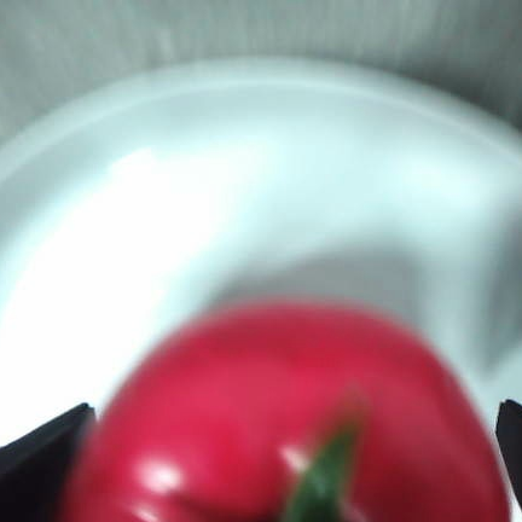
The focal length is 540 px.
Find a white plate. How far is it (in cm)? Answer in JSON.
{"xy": [185, 190], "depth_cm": 12.5}
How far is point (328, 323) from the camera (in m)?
0.100
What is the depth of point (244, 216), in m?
0.126
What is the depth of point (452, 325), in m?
0.127
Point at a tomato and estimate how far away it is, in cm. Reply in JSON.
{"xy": [207, 440], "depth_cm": 8.6}
